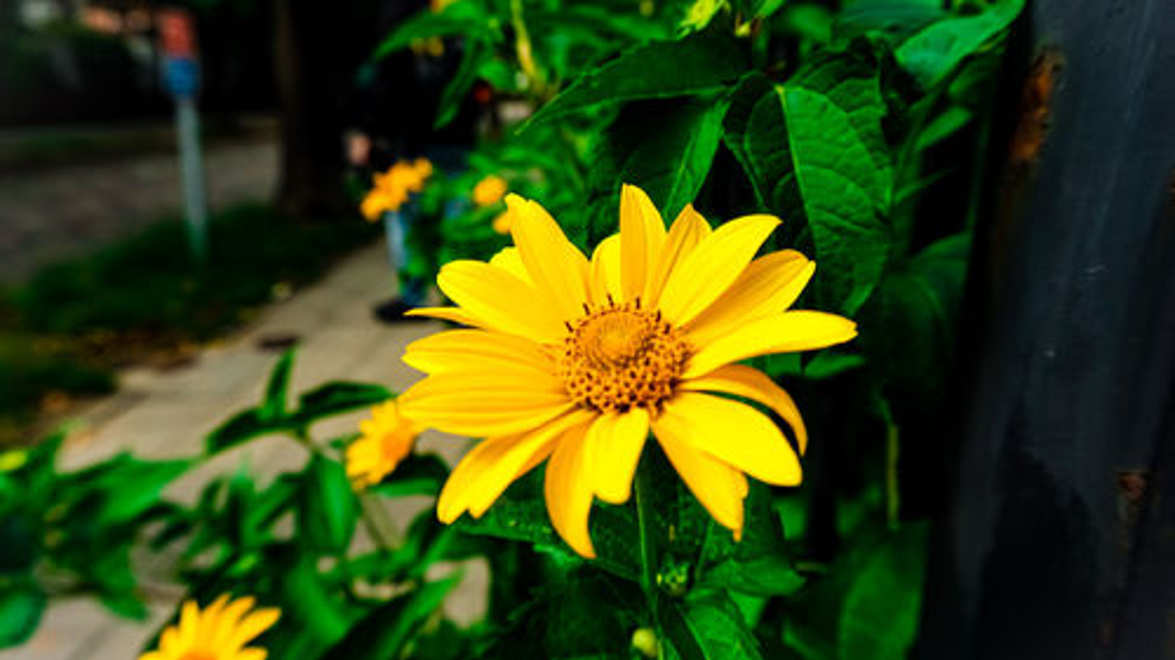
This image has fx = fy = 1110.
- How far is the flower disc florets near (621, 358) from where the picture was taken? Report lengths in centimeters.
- Approximately 17.6 centimeters.
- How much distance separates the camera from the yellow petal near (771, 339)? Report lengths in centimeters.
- Approximately 16.2 centimeters.
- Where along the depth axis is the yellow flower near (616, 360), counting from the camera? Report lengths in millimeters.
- Approximately 176 millimeters.
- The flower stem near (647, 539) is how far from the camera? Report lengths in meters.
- Approximately 0.175 meters.
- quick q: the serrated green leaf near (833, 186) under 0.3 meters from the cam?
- Yes.
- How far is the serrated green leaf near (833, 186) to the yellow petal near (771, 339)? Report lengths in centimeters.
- Approximately 3.5 centimeters.
